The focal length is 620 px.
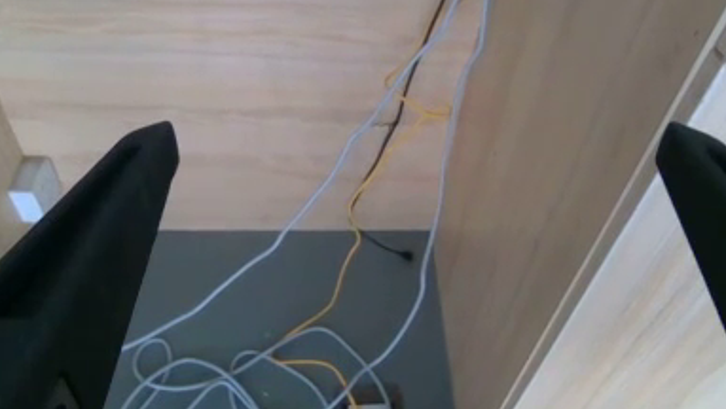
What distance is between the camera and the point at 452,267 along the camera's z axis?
1.06 m

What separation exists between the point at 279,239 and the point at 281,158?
7.30 inches

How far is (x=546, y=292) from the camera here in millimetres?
646

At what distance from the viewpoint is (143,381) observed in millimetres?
1042

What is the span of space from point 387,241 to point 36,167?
0.60 meters

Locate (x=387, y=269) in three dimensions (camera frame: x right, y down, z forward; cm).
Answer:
(4.9, 12.0, 116.6)

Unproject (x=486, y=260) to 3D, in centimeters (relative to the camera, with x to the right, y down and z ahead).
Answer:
(16.9, 7.7, 86.3)

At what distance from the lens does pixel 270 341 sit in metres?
1.08

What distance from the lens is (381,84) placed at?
0.96m

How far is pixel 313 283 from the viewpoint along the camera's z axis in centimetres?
114.6

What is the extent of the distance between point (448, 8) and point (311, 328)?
57.2 cm

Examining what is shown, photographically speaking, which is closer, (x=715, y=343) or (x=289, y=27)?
(x=715, y=343)

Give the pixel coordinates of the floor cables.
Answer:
[275,381]

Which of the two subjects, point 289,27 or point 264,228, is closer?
point 289,27

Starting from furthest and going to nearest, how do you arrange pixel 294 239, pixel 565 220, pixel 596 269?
pixel 294 239, pixel 565 220, pixel 596 269

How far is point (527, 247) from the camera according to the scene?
698 millimetres

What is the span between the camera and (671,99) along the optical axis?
42.3cm

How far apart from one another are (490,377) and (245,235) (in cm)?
55.0
